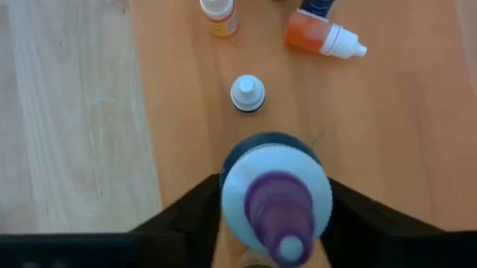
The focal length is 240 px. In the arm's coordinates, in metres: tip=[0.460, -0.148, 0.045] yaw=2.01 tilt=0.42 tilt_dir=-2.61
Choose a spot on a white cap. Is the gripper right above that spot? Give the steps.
White cap: at (247, 91)
Going straight down, the gripper lands at: (262, 178)
Offset right in the image: about -0.006 m
Offset up in the image: about 0.041 m
Image right, in the arm's axes = (cos(yaw), sin(yaw)) = (cos(2.01), sin(2.01)) = (-0.425, 0.905)
Image up, in the arm's axes = (-sin(yaw), cos(yaw)) = (-0.905, -0.425)
Move = offset right * image right + offset up * image up = -0.006 * (-0.425, 0.905) + 0.041 * (-0.905, -0.425) = (-0.035, -0.023) m
New position = tip + move = (0.460, -0.148) + (-0.035, -0.023) = (0.425, -0.171) m
Distance to move = sqrt((-0.035)^2 + (-0.023)^2) = 0.042 m
Lined up (within 0.02 m)? 0.042 >= 0.02, so no
